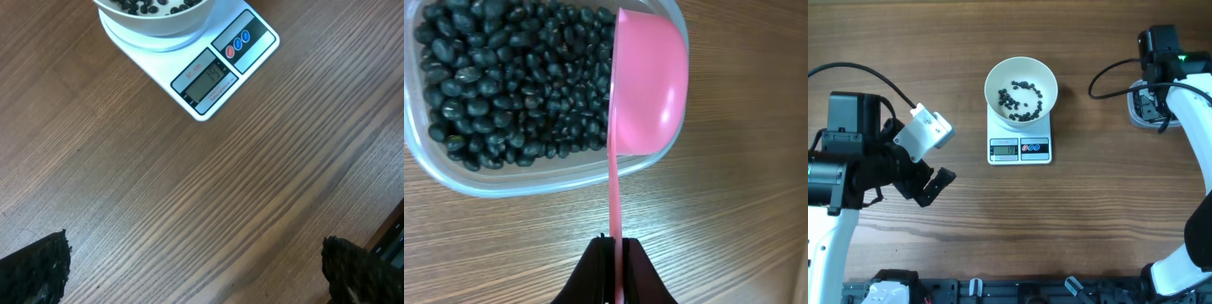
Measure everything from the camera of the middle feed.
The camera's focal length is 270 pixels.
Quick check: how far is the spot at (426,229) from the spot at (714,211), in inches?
Around 12.0 inches
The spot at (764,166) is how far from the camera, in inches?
Around 14.6 inches
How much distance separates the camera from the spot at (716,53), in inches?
Around 11.2 inches
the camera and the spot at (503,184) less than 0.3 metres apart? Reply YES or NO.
YES
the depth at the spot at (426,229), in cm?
Around 20.0 centimetres
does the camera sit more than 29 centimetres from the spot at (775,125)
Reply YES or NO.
YES
